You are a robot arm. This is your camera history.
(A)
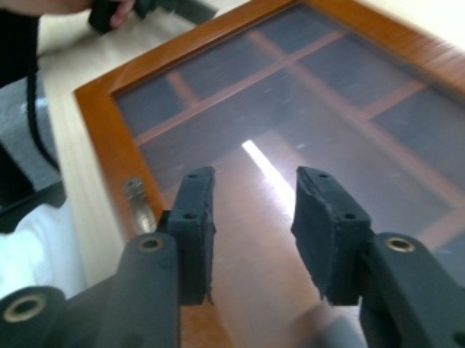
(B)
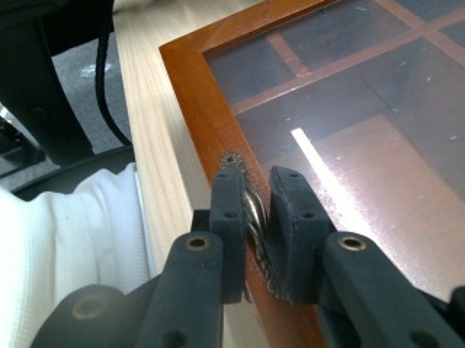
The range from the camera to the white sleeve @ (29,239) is 24.4 cm.
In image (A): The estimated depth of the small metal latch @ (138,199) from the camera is 15.3 cm.
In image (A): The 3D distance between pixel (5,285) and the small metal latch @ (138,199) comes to 21.1 cm.
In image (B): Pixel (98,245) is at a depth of 27.1 cm.
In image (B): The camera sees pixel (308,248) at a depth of 7.7 cm.
